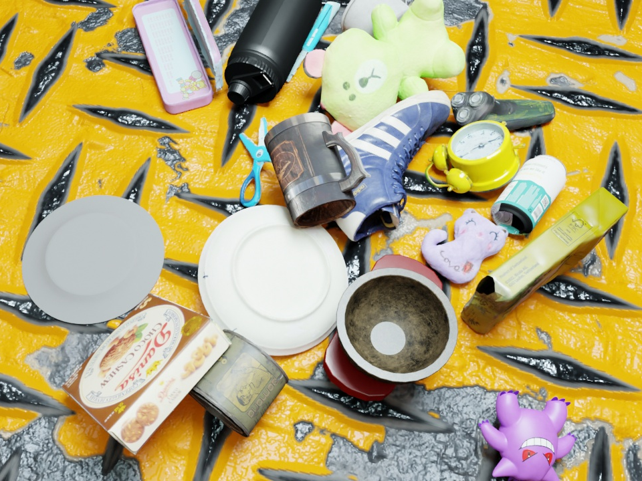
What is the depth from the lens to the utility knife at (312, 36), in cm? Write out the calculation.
Edges: (336, 2), (286, 81)
Physical size parallel to the image plane ≈ 13.9 cm
Size in pixels = √((336 − 286)² + (81 − 2)²) = 93 px
Focal length ≈ 610 px
Distance = focal length × physical size / size in pixels = 610 × 13.9 / 93 = 91.2 cm
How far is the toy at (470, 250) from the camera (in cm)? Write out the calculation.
Edges: (485, 217), (435, 271)
Physical size parallel to the image plane ≈ 8.9 cm
Size in pixels = √((485 − 435)² + (271 − 217)²) = 74 px
Distance = focal length × physical size / size in pixels = 610 × 8.9 / 74 = 73.4 cm
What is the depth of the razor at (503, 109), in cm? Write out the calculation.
Edges: (451, 106), (554, 115)
Physical size parallel to the image plane ≈ 13.9 cm
Size in pixels = √((554 − 451)² + (115 − 106)²) = 103 px
Distance = focal length × physical size / size in pixels = 610 × 13.9 / 103 = 82.3 cm
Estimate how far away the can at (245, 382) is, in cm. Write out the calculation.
Edges: (260, 349), (213, 415)
Physical size parallel to the image plane ≈ 8.6 cm
Size in pixels = √((260 − 213)² + (415 − 349)²) = 81 px
Distance = focal length × physical size / size in pixels = 610 × 8.6 / 81 = 64.8 cm
